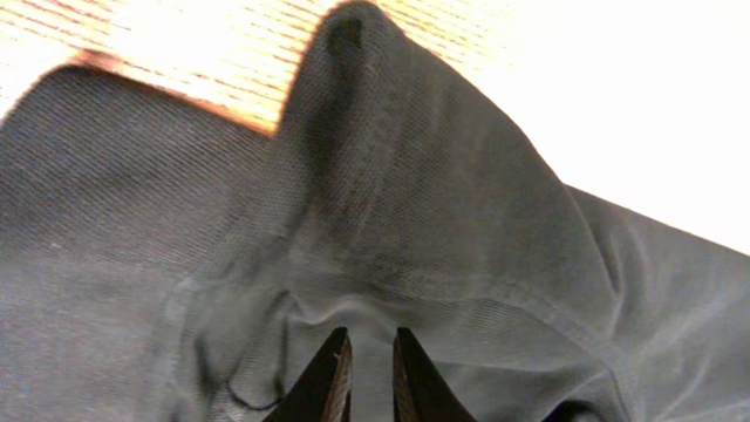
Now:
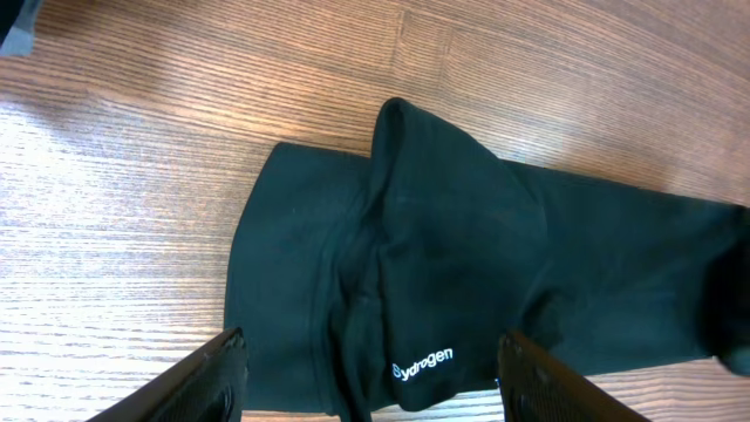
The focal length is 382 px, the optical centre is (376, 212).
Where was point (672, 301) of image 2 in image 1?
out of view
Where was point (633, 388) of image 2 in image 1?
out of view
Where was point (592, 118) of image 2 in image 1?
out of view
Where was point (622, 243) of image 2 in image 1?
out of view
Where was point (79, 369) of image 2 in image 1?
out of view
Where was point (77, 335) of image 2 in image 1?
out of view
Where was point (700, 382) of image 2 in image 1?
out of view
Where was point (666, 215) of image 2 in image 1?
out of view
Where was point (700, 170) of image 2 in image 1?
out of view
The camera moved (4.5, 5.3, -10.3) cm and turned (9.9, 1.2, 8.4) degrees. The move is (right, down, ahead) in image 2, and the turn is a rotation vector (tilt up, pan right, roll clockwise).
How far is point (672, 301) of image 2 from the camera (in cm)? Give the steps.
Same point in image 1: out of view, so can't triangulate
Depth by eye ≈ 37.2 cm
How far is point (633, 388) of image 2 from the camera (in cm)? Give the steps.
Same point in image 1: out of view, so can't triangulate
Depth by eye ≈ 38.4 cm
